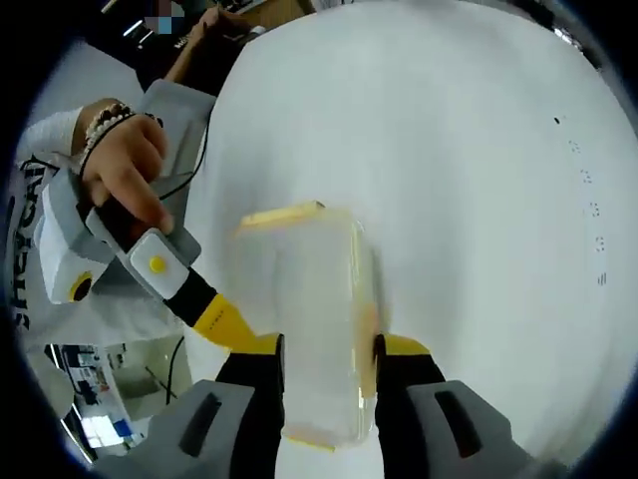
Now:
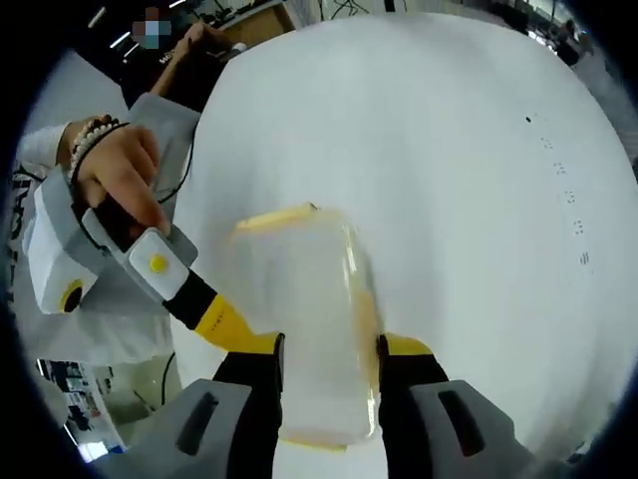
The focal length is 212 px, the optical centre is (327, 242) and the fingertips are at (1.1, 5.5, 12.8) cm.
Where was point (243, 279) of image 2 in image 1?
[249, 276]
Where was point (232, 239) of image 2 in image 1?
[237, 235]
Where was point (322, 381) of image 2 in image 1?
[320, 380]
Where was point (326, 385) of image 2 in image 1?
[323, 384]
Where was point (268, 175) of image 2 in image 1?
[280, 165]
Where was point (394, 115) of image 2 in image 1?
[413, 106]
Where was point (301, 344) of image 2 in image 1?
[302, 344]
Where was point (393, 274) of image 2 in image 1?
[403, 274]
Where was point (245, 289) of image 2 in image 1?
[251, 286]
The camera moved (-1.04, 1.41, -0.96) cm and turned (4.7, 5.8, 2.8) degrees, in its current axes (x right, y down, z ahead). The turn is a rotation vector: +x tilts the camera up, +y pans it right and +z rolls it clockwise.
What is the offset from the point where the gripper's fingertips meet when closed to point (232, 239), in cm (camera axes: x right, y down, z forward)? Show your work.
In image 1: (237, 235)
Lens distortion: too large to triangulate
Depth by eye ≈ 23.6 cm
Right of the camera ≈ -11.4 cm
Down from the camera ≈ -0.4 cm
Offset = (right, down, depth) - fingertips = (-11.4, -0.4, 23.6) - (1.1, 5.5, 12.8) = (-12.5, -5.9, 10.8) cm
Between the fingers? no
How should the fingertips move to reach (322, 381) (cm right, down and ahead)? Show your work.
In image 1: (320, 380)
Lens distortion: noticeable, but triangulation still works here
Corrected for the turn = (320, 380) rotated by (-4.7, -5.8, -2.8) degrees = (305, 408)
Parallax in y = 408 - 381 = 27 px
Pixels from centre = 408 - 242 = 166 px
Depth = (focal length · move down - pixels from centre · move ahead) / parallax = (212 · 1.41 - 166 · (-0.96)) / 27 = (298.92 - (-159.36)) / 27 = 458.28 / 27 = 17.0 cm
Right of the camera ≈ -0.5 cm
Down from the camera ≈ 13.2 cm
Offset = (right, down, depth) - fingertips = (-0.5, 13.2, 17.0) - (1.1, 5.5, 12.8) = (-1.6, 7.7, 4.2) cm
Between the fingers? no
